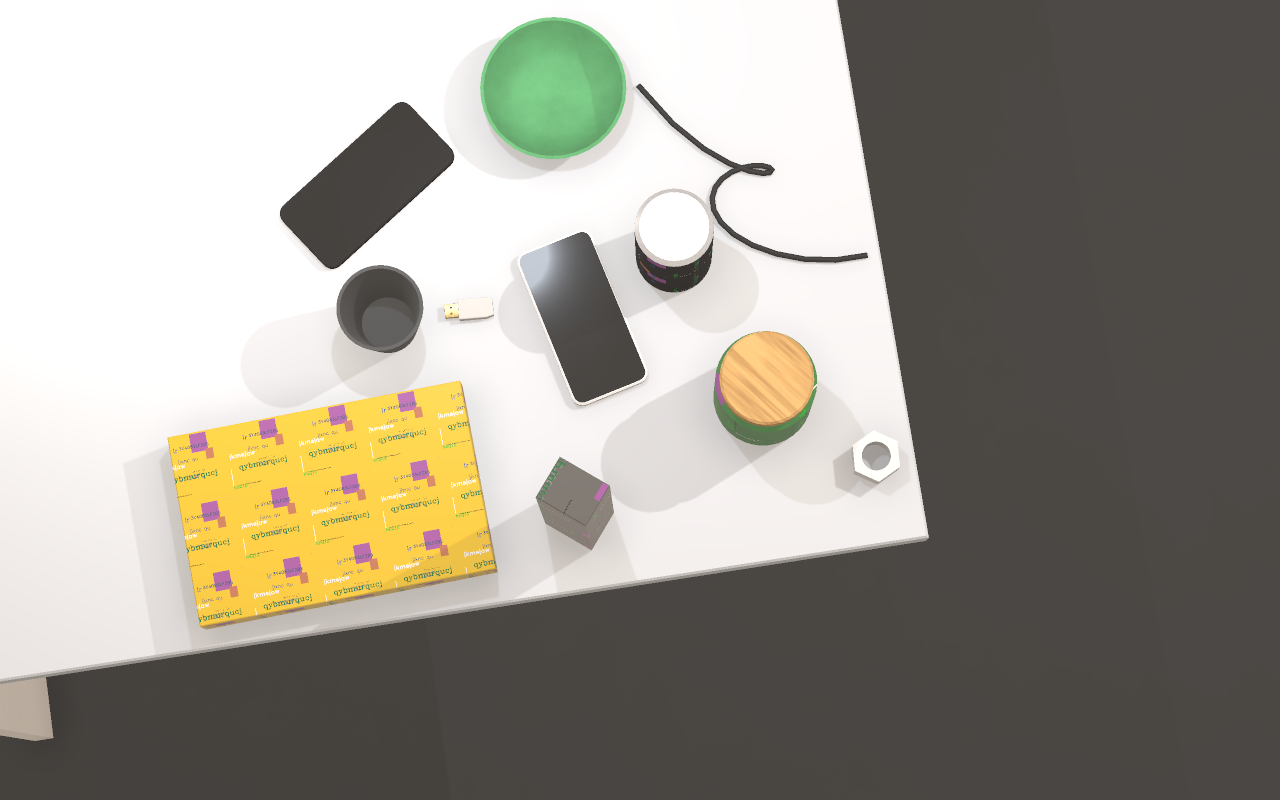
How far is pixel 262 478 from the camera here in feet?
8.006

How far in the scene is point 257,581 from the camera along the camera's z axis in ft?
7.962

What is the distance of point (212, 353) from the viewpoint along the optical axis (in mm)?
2492

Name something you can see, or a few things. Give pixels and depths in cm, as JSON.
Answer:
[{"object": "box", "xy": [575, 503], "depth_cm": 227.8}]

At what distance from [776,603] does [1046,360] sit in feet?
1.310

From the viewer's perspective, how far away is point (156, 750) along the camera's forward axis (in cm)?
309.8

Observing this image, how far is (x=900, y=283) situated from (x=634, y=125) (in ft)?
2.364

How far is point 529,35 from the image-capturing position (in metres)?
2.510

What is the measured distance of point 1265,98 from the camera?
3.197 metres

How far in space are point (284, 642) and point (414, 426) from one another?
73.6cm

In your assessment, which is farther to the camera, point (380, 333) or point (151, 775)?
point (151, 775)

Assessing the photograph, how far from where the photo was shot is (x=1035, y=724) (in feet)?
10.153

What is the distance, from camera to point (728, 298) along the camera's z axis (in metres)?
2.496

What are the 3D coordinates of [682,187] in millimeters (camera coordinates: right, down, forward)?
(37, -185, 2511)

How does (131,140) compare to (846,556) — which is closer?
(131,140)

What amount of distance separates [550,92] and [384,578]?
451 mm

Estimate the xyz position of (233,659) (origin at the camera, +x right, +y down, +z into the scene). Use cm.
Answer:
(-43.9, 28.0, 311.2)
